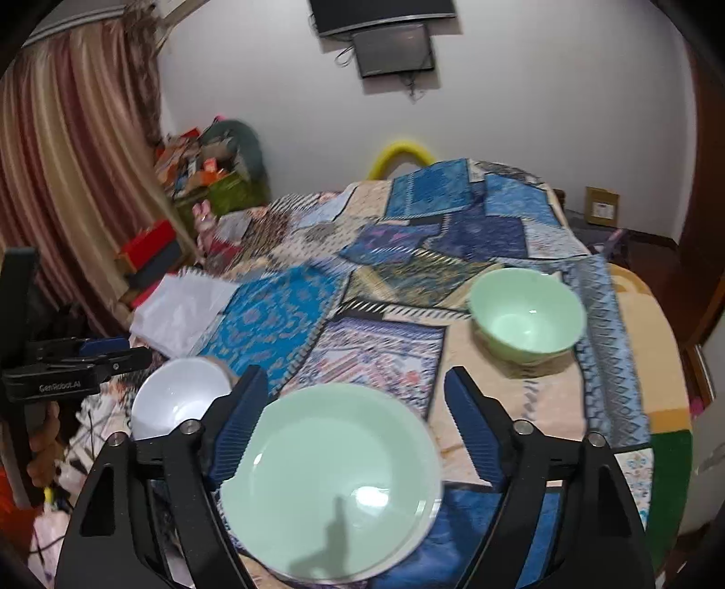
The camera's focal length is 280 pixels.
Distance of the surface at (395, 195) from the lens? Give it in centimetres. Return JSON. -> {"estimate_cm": 81.0}
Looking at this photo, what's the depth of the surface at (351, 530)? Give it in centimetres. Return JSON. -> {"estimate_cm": 17.0}
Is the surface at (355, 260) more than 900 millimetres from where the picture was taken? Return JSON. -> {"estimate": false}
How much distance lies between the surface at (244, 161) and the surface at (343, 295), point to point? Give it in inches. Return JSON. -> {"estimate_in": 59.6}
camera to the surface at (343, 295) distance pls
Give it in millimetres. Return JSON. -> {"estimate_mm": 434}
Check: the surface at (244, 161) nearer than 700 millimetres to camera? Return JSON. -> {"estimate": false}
